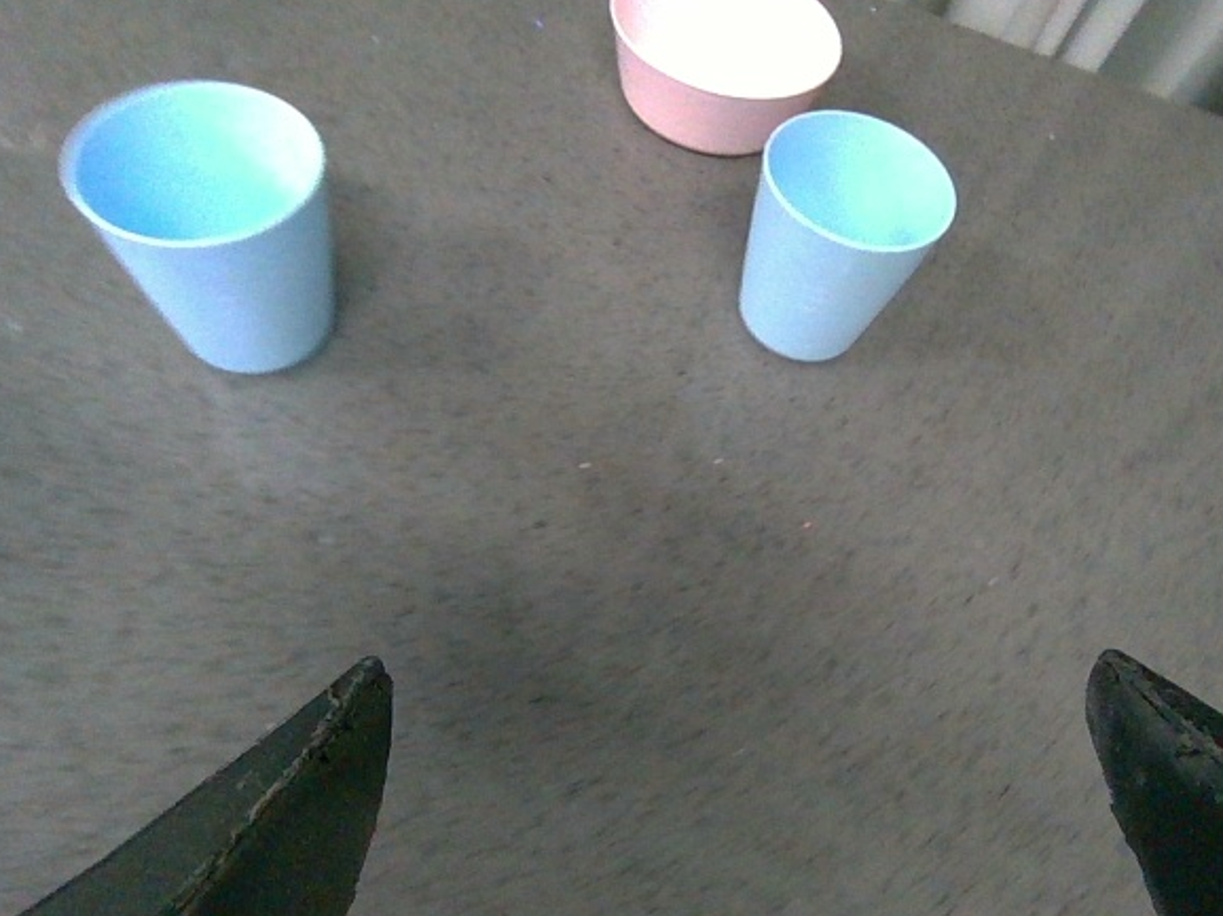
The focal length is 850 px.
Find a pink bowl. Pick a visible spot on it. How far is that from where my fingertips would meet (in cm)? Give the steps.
Where the fingertips would meet: pixel (733, 677), depth ~ 10.0 cm
Pink bowl: pixel (731, 53), depth ~ 47.6 cm
Forward = object depth - fingertip depth = 47.6 - 10.0 = 37.6 cm
Right of the fingertips ~ 2.8 cm
Down from the fingertips ~ -26.9 cm
Total distance = sqrt(forward**2 + right**2 + down**2) = sqrt(37.6**2 + 2.8**2 + (-26.9)**2) = 46.3 cm
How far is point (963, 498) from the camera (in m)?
0.353
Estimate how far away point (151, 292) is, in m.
0.280
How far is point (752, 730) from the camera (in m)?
0.286
